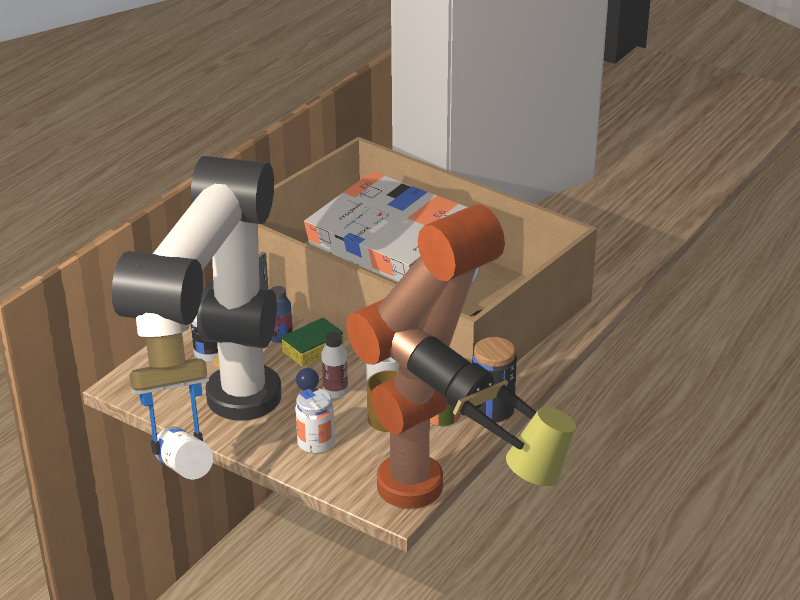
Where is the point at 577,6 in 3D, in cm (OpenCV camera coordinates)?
(36.7, -60.6, 307.9)

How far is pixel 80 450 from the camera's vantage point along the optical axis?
3.06 metres

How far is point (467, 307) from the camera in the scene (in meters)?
2.94

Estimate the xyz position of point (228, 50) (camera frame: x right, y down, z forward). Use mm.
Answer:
(-687, -999, 5970)

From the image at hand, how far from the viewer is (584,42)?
314.1 cm

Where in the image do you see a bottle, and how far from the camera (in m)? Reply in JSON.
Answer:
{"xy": [184, 453], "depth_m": 2.299}

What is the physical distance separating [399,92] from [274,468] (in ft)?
3.10

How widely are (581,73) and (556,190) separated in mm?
275

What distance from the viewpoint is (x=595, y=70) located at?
3203mm

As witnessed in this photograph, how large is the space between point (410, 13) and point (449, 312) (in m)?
0.99

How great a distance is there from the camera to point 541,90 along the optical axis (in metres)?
3.13

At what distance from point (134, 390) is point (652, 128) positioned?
1689mm

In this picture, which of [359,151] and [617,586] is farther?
[617,586]

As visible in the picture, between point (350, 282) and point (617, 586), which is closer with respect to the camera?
point (350, 282)

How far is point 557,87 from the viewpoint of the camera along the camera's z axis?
315.6cm

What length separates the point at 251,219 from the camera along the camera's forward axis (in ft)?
8.09

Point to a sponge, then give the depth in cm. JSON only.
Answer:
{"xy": [308, 341], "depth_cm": 279.3}

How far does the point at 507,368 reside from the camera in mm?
2583

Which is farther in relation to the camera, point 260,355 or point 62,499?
point 62,499
